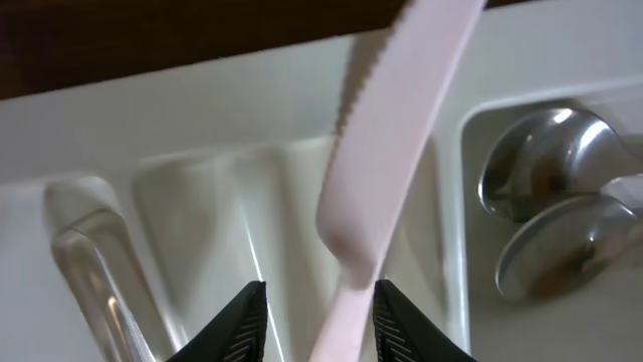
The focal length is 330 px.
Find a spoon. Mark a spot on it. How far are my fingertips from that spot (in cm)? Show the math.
Where the fingertips would meet: at (319, 297), depth ≈ 9.5 cm
Spoon: at (559, 155), depth ≈ 11.6 cm
Forward = object depth − fingertip depth = 11.6 − 9.5 = 2.1 cm
Right of the fingertips ≈ 8.6 cm
Down from the fingertips ≈ -4.3 cm
Distance = √(forward² + right² + down²) = √(2.1² + 8.6² + (-4.3)²) = 9.8 cm
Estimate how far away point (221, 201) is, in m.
0.13
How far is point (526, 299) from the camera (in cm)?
13.0
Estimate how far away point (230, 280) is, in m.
0.14
